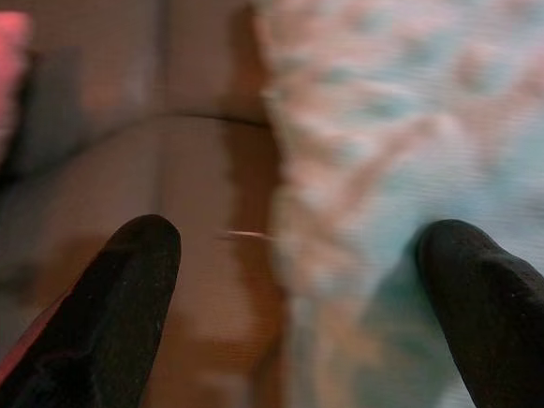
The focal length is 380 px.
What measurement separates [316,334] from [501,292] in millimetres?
55

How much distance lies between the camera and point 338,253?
0.334 ft

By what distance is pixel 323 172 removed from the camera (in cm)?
12.0

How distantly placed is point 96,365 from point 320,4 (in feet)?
0.440

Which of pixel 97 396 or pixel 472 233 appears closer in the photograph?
pixel 97 396

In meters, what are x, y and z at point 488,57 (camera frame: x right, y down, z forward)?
(0.058, -0.039, 0.101)

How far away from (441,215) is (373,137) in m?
0.031

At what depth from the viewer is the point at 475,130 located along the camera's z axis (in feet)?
0.330

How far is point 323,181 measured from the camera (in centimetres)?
11.8

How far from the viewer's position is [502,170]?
0.313 feet

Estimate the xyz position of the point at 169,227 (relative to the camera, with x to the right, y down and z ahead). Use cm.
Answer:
(-2.7, 0.6, 9.9)

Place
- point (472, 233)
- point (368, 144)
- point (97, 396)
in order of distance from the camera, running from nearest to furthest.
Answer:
1. point (97, 396)
2. point (472, 233)
3. point (368, 144)

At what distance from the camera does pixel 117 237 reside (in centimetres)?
8.9

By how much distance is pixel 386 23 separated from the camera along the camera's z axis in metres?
0.120

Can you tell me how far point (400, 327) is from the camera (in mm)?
98

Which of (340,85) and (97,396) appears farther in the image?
(340,85)

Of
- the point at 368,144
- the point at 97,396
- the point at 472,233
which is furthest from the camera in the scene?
the point at 368,144

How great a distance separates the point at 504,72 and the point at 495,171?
0.087ft

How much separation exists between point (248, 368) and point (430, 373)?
110mm

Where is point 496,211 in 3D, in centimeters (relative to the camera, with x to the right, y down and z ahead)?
(6.0, 0.2, 10.1)

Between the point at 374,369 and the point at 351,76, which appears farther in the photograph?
the point at 351,76

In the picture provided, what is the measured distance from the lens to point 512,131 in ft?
0.311
